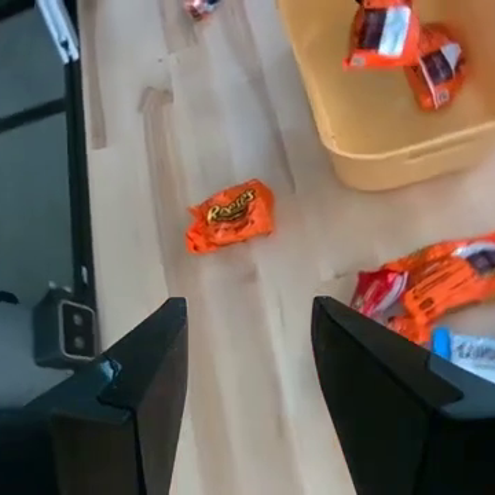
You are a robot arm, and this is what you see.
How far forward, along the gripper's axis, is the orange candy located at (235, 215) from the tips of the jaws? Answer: 244 millimetres
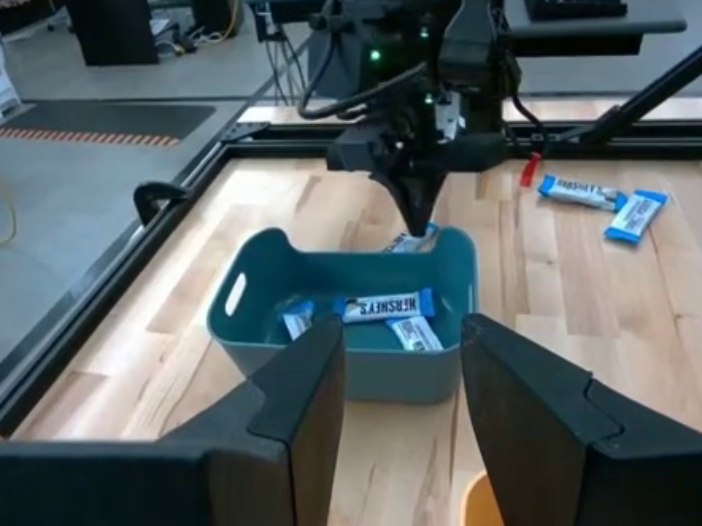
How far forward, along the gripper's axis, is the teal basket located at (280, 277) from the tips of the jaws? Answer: 351 millimetres
